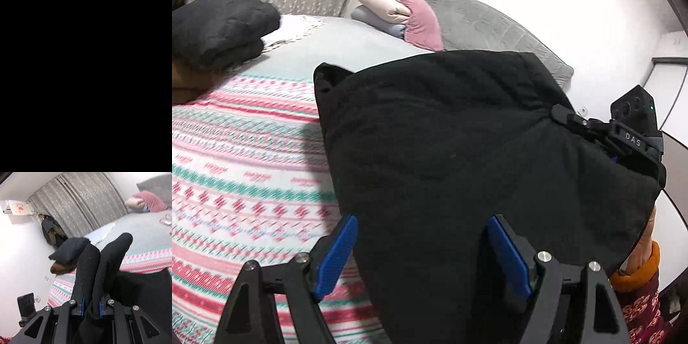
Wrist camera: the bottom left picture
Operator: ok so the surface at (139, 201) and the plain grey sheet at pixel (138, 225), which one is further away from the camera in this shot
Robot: the surface at (139, 201)
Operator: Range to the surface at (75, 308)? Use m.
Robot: 0.071m
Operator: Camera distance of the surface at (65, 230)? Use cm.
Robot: 230.4cm
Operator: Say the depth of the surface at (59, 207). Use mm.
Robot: 1968mm
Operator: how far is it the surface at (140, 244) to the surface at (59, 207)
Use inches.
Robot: 93.2in
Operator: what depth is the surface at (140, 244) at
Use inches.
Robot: 17.0in
